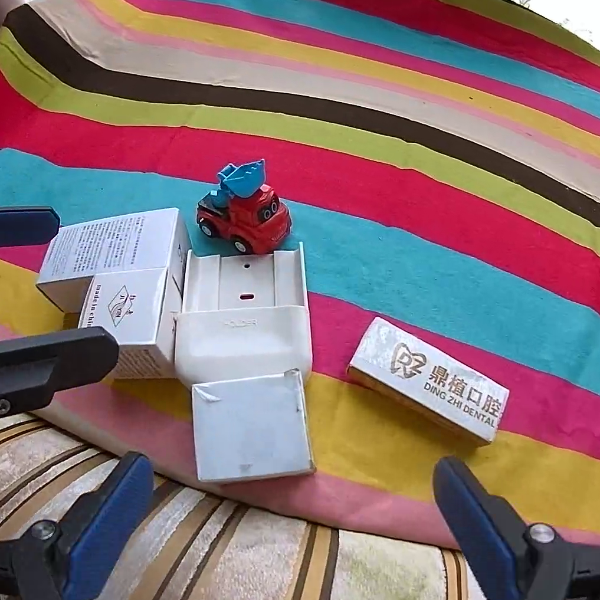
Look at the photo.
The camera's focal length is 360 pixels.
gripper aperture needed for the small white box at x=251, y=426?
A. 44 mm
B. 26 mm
A.
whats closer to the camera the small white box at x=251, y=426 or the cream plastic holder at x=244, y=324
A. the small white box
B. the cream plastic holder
A.
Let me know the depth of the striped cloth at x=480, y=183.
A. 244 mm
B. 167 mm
A.
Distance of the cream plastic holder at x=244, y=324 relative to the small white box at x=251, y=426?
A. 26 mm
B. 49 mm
B.
